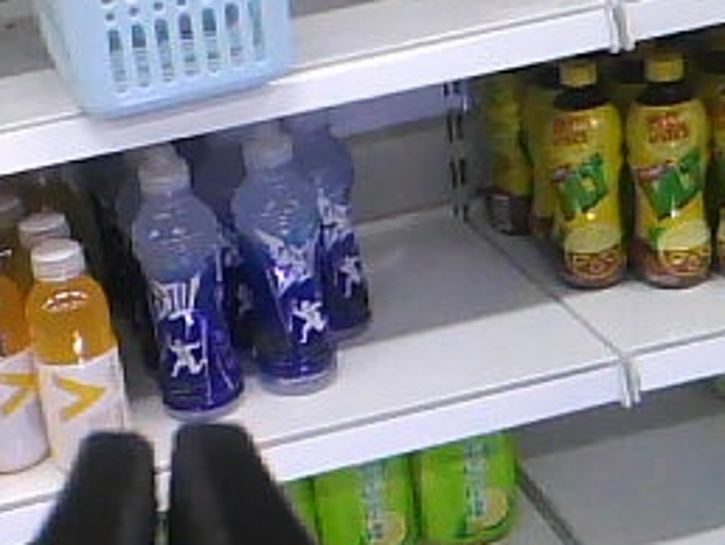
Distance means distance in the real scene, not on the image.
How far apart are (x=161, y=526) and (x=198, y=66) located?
0.845 m

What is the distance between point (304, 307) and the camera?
1143 millimetres

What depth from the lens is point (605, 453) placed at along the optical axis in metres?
1.502

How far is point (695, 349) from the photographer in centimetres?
118.7

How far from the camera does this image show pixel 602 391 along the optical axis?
1174mm

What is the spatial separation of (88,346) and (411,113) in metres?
0.516

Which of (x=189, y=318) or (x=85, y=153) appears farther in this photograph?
(x=189, y=318)

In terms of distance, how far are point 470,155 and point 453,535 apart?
0.379 metres

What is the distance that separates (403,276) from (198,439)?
123.6 centimetres

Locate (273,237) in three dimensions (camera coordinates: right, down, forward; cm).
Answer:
(-7.0, -2.7, 111.1)

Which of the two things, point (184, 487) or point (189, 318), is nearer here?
point (184, 487)

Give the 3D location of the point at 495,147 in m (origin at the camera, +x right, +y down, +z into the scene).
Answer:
(0.129, -0.123, 1.385)

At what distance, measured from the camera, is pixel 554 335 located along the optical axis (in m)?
1.223

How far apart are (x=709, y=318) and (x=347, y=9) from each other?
0.400 metres

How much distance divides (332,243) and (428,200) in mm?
280

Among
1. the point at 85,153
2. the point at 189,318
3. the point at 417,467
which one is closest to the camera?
the point at 85,153

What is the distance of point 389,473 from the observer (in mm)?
1319

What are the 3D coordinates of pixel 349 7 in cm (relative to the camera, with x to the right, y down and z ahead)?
(-0.9, -21.6, 113.0)

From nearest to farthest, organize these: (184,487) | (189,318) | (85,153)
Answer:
(184,487) → (85,153) → (189,318)

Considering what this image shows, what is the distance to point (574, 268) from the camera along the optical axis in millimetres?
1282

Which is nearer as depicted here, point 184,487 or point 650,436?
point 184,487

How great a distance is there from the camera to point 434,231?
1431mm

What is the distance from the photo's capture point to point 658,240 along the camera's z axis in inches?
49.34
